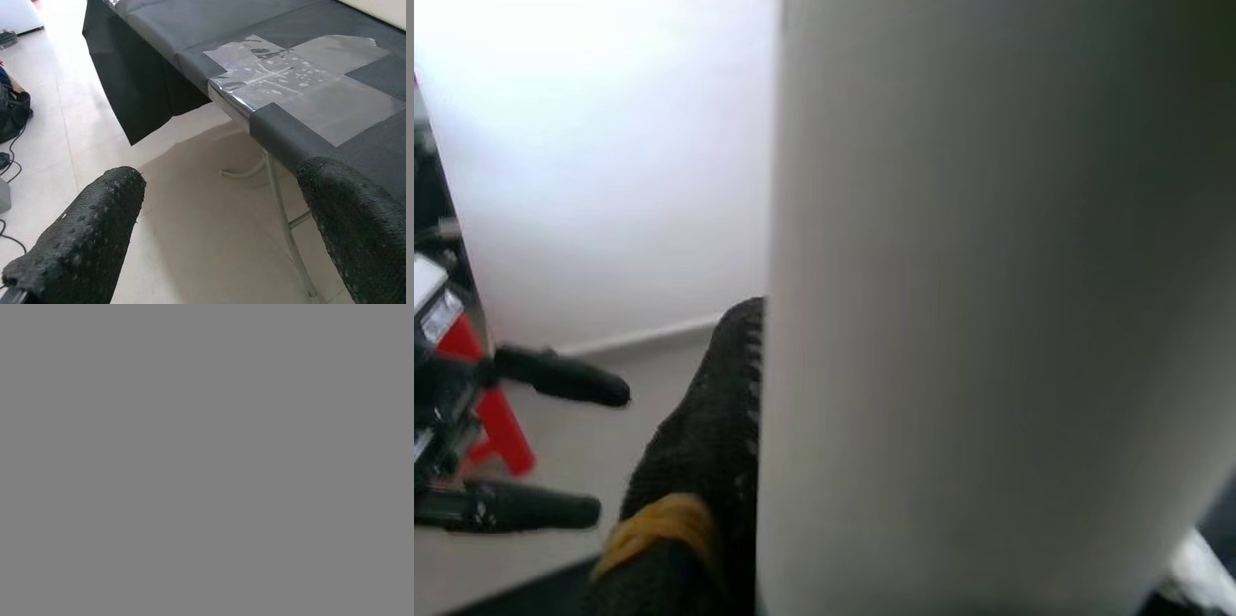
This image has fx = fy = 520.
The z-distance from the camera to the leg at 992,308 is 4.9 centimeters.
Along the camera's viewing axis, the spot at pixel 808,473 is 6.3 centimeters out.
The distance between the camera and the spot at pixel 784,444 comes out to 6.7 centimeters.
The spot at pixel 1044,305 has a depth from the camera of 4.7 centimeters.
